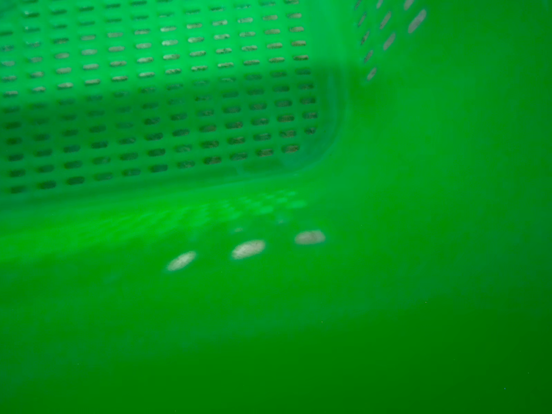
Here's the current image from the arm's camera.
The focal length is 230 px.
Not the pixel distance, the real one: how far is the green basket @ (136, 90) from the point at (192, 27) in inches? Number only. 1.6
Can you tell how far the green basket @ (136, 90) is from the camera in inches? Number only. 4.6
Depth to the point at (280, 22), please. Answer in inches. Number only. 4.5
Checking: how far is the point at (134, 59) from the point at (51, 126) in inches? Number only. 1.9
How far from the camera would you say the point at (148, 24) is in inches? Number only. 4.6
